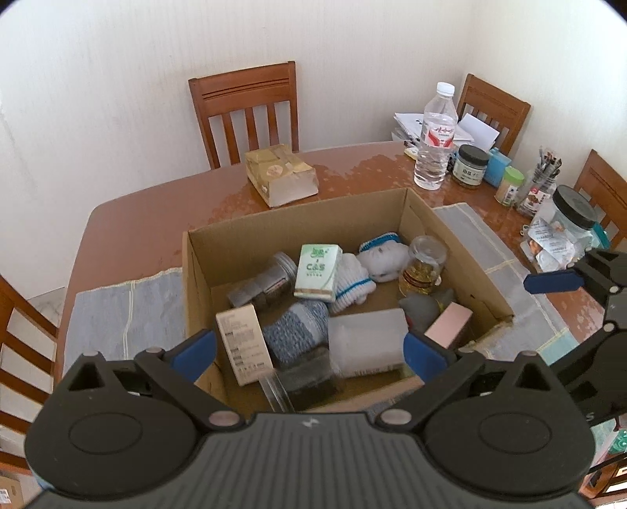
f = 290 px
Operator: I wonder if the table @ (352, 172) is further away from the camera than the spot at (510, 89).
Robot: no
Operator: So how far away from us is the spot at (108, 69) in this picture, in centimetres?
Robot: roughly 63.6 cm
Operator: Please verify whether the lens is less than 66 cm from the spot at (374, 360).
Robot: yes
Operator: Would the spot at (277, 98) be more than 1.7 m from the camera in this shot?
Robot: no
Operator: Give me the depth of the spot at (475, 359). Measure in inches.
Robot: roughly 3.3 in
